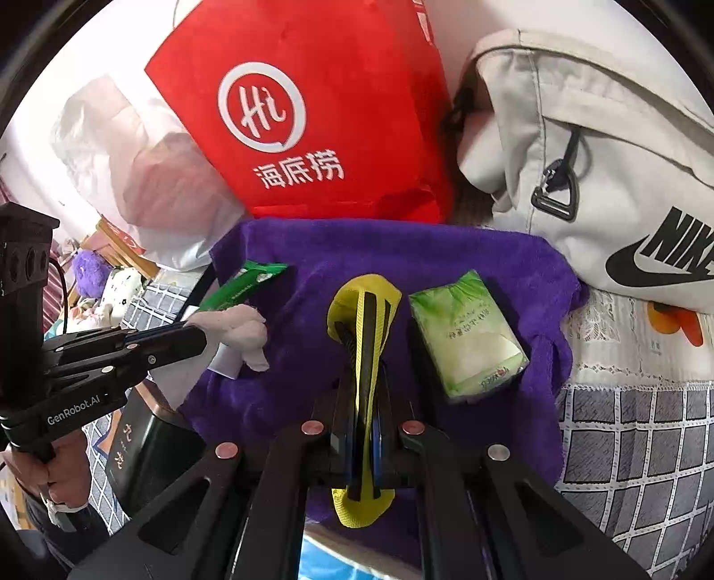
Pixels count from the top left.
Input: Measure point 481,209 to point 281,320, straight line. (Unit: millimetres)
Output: Roughly 214 mm.
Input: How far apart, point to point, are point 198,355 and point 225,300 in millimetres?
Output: Roughly 71 mm.
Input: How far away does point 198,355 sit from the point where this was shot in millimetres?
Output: Roughly 156 mm.
